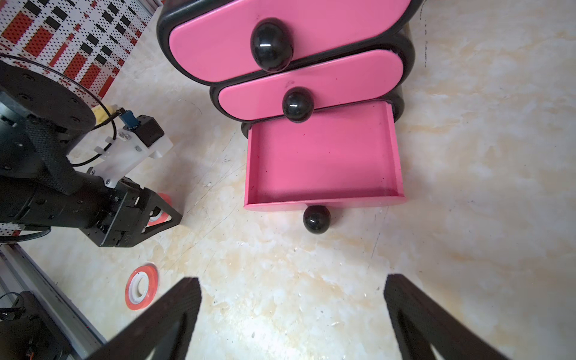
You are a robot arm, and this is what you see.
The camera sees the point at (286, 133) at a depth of 11.1 in.
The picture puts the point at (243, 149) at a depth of 12.9 in.
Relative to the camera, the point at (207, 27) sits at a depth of 5.6 in.
